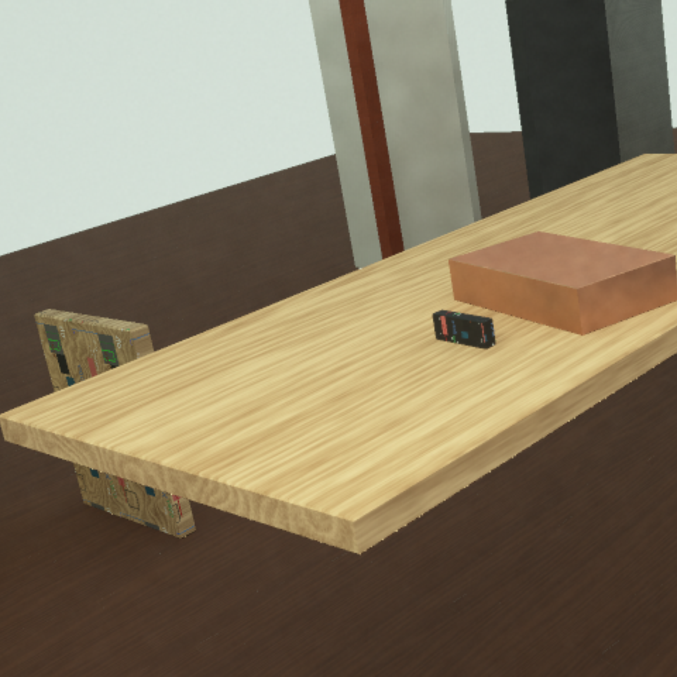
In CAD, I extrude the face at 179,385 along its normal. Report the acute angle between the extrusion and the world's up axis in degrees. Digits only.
0

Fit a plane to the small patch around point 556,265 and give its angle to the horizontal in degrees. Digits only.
0

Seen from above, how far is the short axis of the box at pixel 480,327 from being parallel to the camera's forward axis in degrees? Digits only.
52

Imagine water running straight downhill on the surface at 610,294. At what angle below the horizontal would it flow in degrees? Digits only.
90

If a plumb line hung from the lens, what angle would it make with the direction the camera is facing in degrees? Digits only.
73

